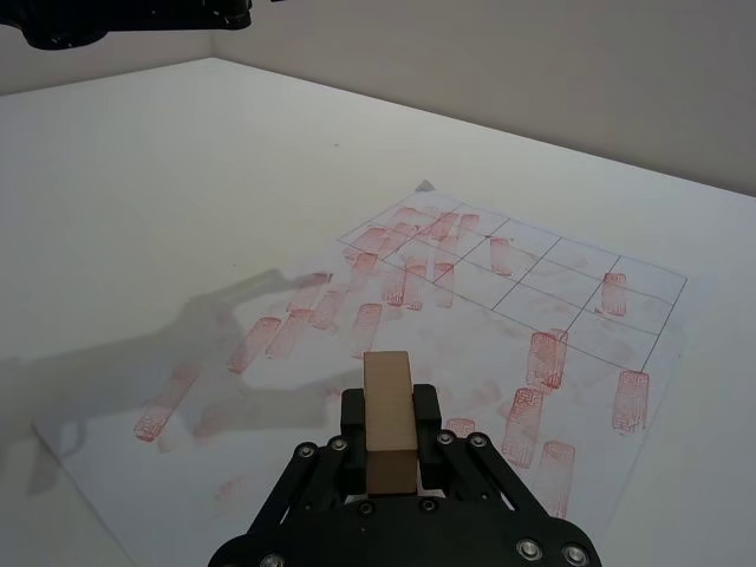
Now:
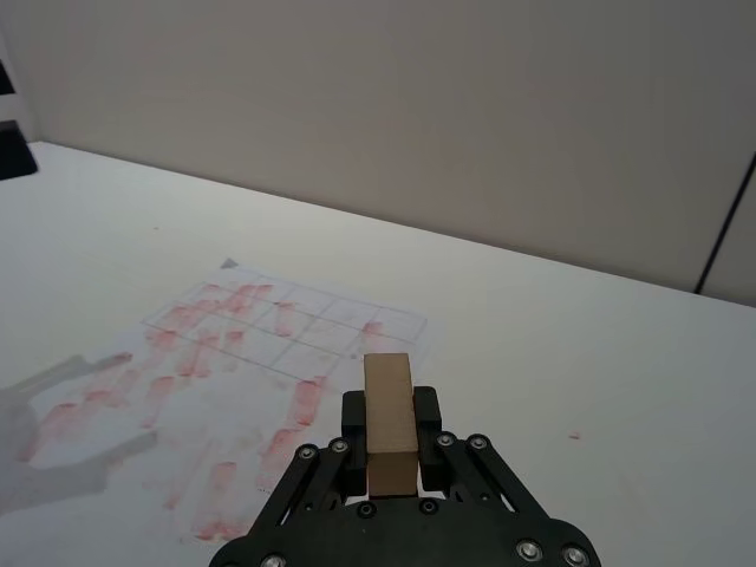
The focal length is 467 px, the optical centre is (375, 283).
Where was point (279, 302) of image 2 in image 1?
[490, 236]
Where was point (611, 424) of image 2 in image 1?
out of view
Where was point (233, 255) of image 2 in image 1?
[428, 179]
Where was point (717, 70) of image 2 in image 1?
out of view
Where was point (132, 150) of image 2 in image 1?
[305, 66]
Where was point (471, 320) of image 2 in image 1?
[754, 287]
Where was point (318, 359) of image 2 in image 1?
[552, 308]
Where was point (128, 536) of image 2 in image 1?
hidden
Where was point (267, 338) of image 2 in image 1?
[484, 275]
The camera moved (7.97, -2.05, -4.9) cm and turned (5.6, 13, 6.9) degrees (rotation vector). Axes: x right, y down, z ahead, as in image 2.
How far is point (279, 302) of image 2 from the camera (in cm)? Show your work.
Match in image 1: (490, 236)
Lens distortion: small
Without the rotation = (490, 236) rotated by (-5.6, -13, -6.9) degrees = (378, 276)
Parallax in x = 378 - 279 = 99 px
Pixels from centre = 378 - 375 = 3 px
Depth = (focal length × move right - pixels from centre × move ahead) / parallax = (467 × 7.97 - 3 × (-4.9)) / 99 = (3721.99 - (-14.7)) / 99 = 3736.69 / 99 = 37.7 cm
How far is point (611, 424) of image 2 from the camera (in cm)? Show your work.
Match in image 1: out of view, so can't triangulate
Depth by eye ≈ 27.5 cm
